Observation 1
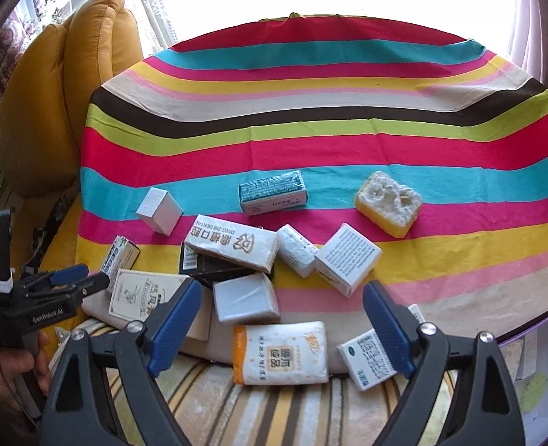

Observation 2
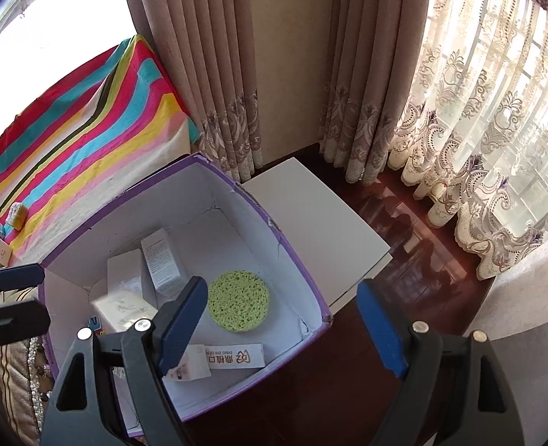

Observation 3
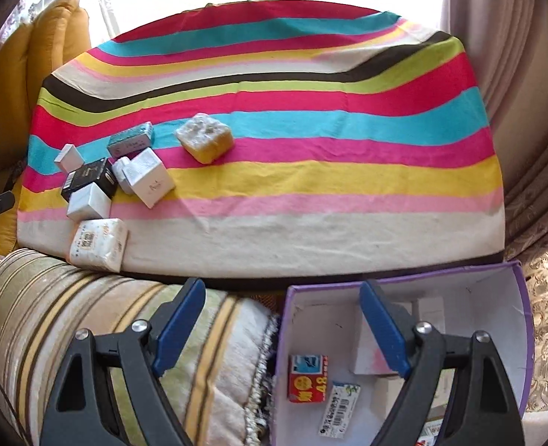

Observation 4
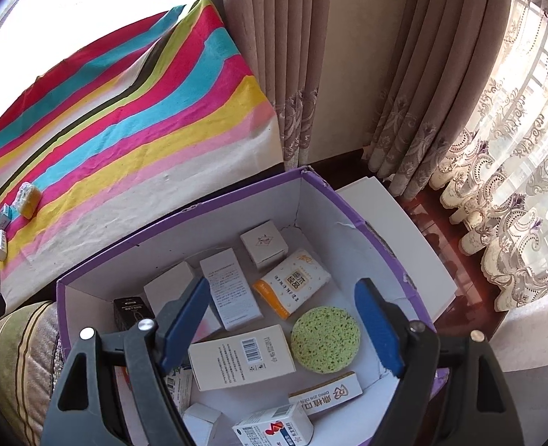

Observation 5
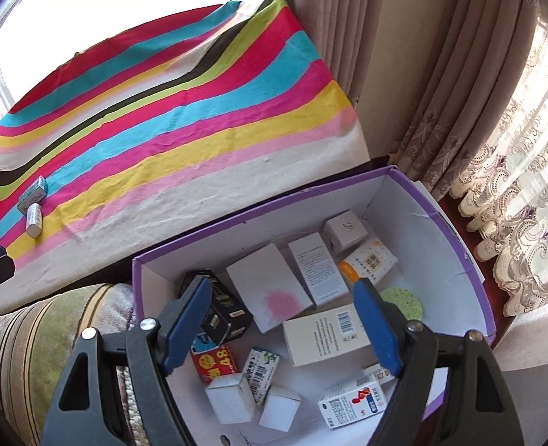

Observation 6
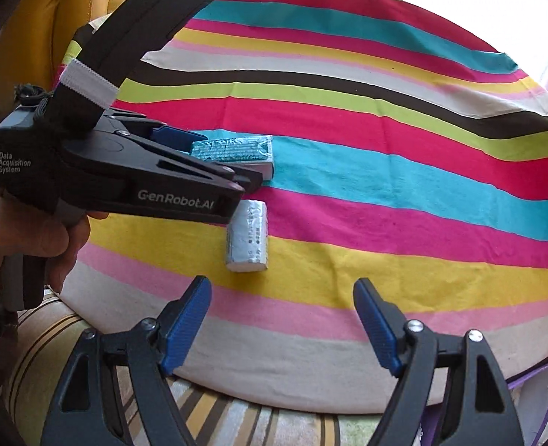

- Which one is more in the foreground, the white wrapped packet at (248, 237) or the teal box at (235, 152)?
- the white wrapped packet
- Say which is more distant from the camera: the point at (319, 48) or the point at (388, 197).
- the point at (319, 48)
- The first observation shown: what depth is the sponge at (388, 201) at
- 7.9 in
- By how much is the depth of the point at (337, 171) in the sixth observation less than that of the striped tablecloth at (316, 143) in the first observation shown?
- 4.3 in
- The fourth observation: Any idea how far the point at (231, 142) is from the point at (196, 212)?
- 3.7 in
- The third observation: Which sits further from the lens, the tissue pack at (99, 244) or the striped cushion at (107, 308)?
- the tissue pack
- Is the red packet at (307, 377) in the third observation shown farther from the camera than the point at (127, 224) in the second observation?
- no
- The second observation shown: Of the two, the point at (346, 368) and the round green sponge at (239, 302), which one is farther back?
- the point at (346, 368)
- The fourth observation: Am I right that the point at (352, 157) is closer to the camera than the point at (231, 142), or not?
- no
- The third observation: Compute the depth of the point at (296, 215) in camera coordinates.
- 8.3 in
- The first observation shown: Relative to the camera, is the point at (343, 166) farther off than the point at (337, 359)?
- yes
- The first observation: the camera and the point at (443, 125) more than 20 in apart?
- no
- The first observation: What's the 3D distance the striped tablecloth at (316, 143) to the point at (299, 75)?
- 9.5 in
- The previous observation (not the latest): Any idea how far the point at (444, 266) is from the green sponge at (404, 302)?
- 2.9 in
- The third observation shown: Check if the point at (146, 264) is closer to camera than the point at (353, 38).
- yes
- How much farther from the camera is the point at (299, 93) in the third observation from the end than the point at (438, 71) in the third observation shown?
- 13.0 in
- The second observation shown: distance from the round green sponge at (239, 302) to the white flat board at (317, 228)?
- 6.1 in
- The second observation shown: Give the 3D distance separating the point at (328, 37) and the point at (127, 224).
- 32.5 in
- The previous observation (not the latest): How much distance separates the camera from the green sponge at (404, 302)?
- 9.7 in
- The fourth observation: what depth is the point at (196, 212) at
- 7.6 in
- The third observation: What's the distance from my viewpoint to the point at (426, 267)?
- 6.9 in
